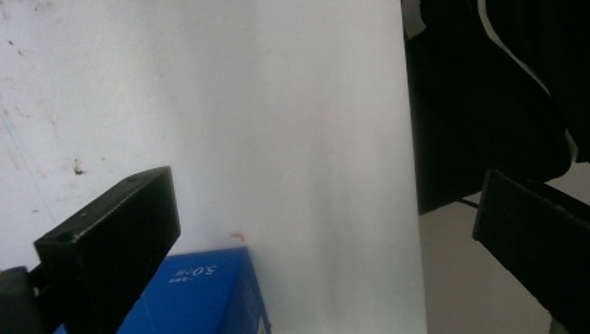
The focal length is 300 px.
(1) Estimate how far pixel [480, 320] lies from pixel [397, 262] in the physical scene. (Unit: mm) Return JSON.
Solution: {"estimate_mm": 1156}
(2) From the camera, how far is pixel [397, 262], in mm? Return JSON.
Solution: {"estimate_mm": 255}
(3) Give me the depth of pixel [170, 299]. (Unit: mm) Return JSON.
Solution: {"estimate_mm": 204}
(4) How much distance separates the camera from pixel [177, 84], in mm? Return JSON.
Solution: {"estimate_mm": 215}
